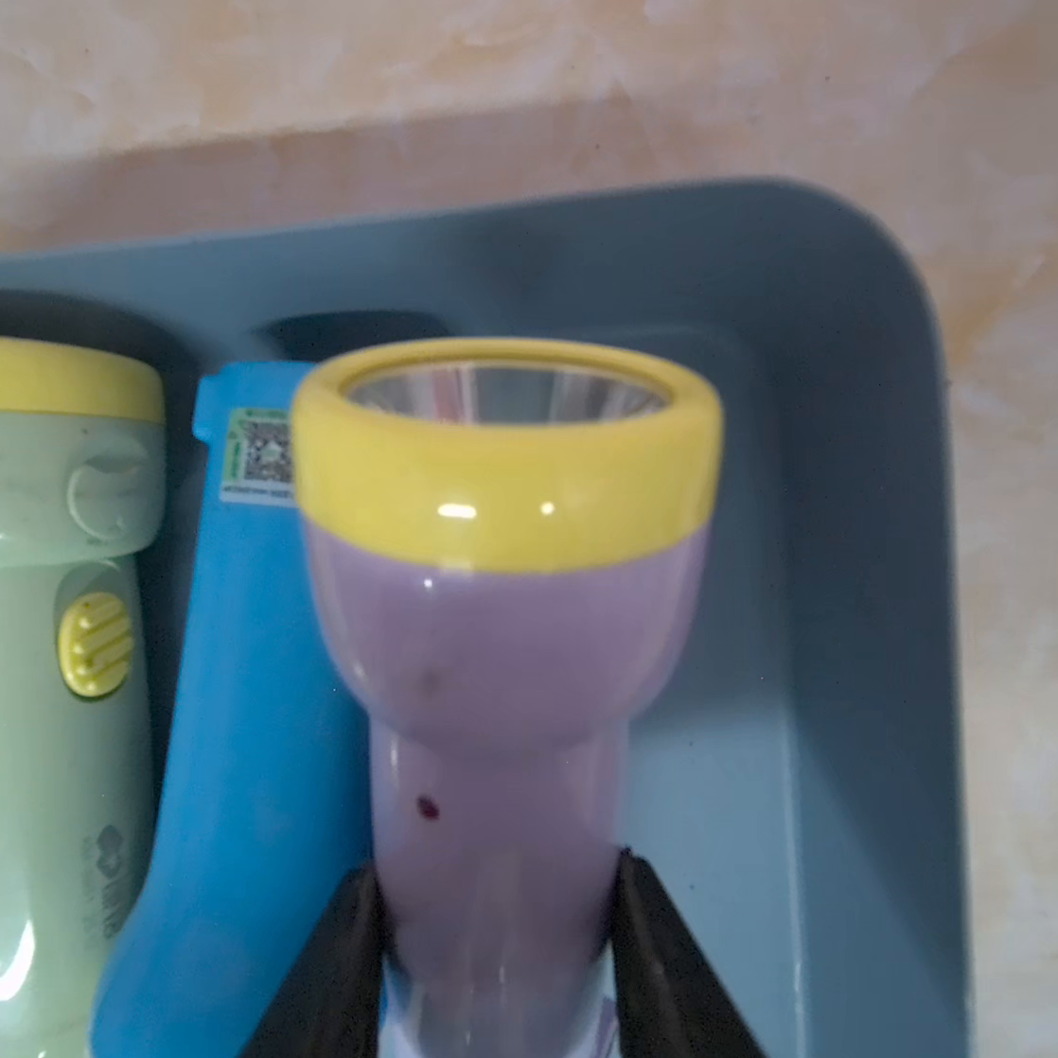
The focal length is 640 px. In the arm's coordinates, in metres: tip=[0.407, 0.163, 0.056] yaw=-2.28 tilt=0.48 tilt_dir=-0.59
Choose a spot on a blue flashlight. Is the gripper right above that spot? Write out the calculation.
Blue flashlight: pixel (242, 781)
Where the gripper would land: (518, 800)
Error right in the picture ≈ -0.040 m
Error up in the picture ≈ 0.017 m
Picture right, in the arm's axes = (cos(yaw), sin(yaw)) = (cos(-2.28), sin(-2.28)) = (-0.651, -0.759)
Picture up, in the arm's axes = (-sin(yaw), cos(yaw)) = (0.759, -0.651)
Move = error right * picture right + error up * picture up = -0.040 * (-0.651, -0.759) + 0.017 * (0.759, -0.651) = (0.039, 0.019) m
Goal = tip + move = (0.407, 0.163) + (0.039, 0.019) = (0.446, 0.182) m
Length of the move = sqrt(0.039^2 + 0.019^2) = 0.043 m
Lined up (within 0.02 m)? 0.043 >= 0.02, so no
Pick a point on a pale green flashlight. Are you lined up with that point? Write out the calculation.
Pale green flashlight: pixel (7, 730)
Where the gripper would land: (518, 800)
Error right in the picture ≈ -0.083 m
Error up in the picture ≈ 0.022 m
Picture right, in the arm's axes = (cos(yaw), sin(yaw)) = (cos(-2.28), sin(-2.28)) = (-0.651, -0.759)
Picture up, in the arm's axes = (-sin(yaw), cos(yaw)) = (0.759, -0.651)
Move = error right * picture right + error up * picture up = -0.083 * (-0.651, -0.759) + 0.022 * (0.759, -0.651) = (0.071, 0.049) m
Goal = tip + move = (0.407, 0.163) + (0.071, 0.049) = (0.478, 0.212) m
Length of the move = sqrt(0.071^2 + 0.049^2) = 0.086 m
Lined up (within 0.02 m)? 0.086 >= 0.02, so no
